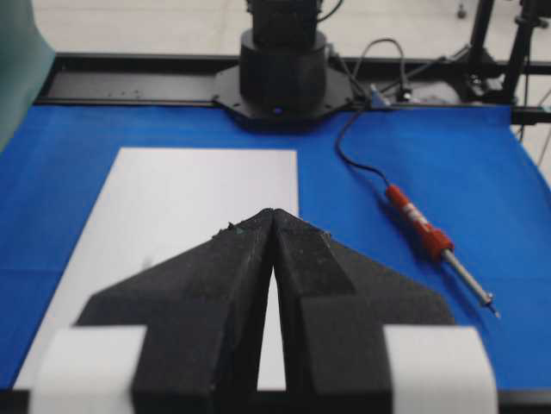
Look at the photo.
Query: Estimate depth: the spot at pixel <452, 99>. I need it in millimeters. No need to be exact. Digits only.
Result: 725
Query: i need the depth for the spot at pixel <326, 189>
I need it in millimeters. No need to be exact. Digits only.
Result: 579
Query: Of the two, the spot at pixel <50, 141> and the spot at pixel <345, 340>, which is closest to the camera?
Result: spot at pixel <345, 340>
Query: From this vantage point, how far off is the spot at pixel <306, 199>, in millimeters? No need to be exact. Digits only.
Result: 564
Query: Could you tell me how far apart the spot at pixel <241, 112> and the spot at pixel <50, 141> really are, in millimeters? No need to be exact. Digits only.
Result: 231
